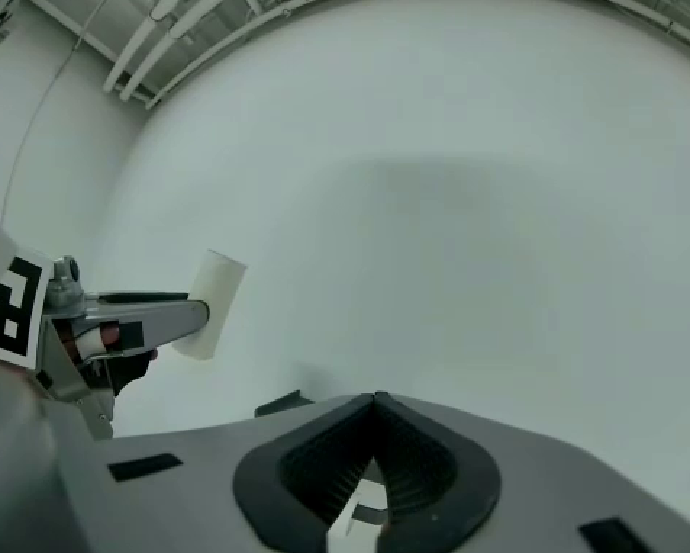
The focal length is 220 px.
How far is the spot at pixel x=363, y=337 away from the spot at pixel x=410, y=246? In cm, please. 12.1
Is the spot at pixel x=480, y=325 less than 40 cm from the camera? yes
How far away from the viewer does the spot at pixel x=244, y=140 sit? In cm, please. 43.0
For this image, determine the depth of the spot at pixel x=474, y=279. In cm, please. 21.2
Distance, the spot at pixel x=244, y=140 to the spot at pixel x=186, y=370? In cm, please. 48.8
What depth does the camera see the spot at pixel x=410, y=246 at? In cm, please. 24.6
Report the depth value at the spot at pixel x=386, y=365. In cm, please. 23.5
